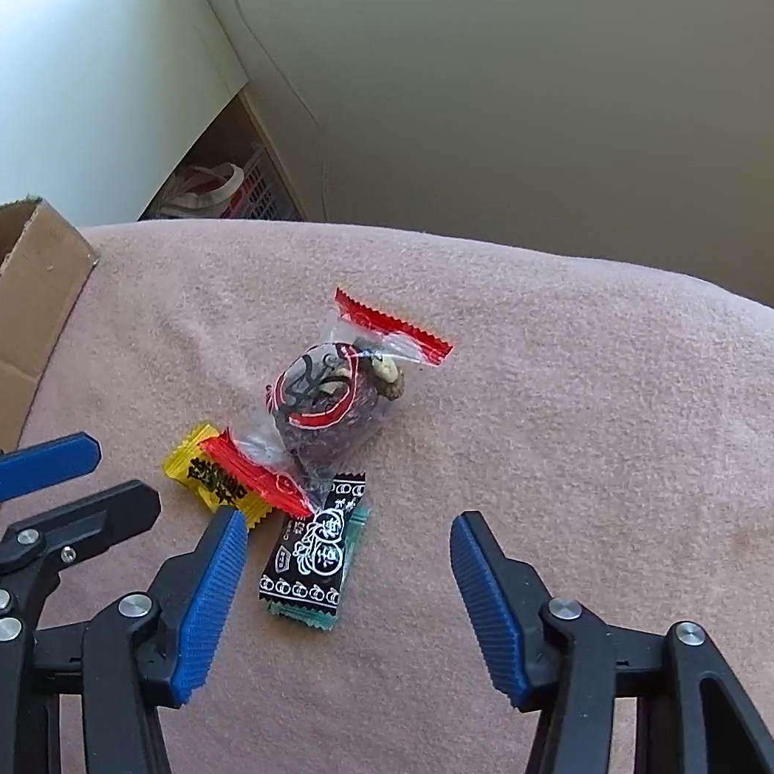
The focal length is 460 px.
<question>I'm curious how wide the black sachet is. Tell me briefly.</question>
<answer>Around 25 millimeters, I'd say.</answer>
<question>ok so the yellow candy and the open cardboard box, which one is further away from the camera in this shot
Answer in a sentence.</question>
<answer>My answer is the open cardboard box.</answer>
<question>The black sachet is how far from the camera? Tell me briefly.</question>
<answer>Around 150 millimeters.</answer>
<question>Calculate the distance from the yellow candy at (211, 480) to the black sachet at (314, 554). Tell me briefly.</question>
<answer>approx 56 millimeters</answer>
